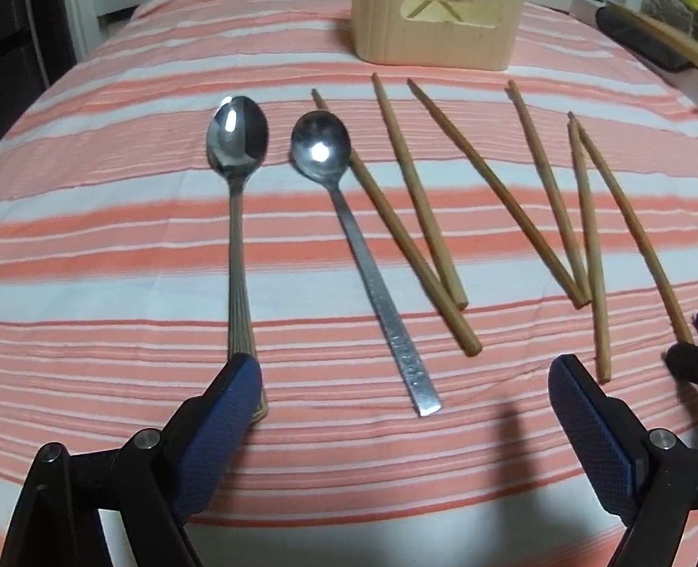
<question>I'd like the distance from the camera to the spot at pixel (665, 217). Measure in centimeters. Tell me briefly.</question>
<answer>I'd estimate 20.1 cm.</answer>
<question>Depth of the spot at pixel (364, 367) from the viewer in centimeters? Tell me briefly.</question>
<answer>It's 14.8 cm away.</answer>
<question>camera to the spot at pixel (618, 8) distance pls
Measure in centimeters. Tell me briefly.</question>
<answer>43.5 cm, roughly.</answer>
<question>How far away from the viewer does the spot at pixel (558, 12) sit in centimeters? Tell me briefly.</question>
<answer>It's roughly 56.7 cm from the lens.</answer>
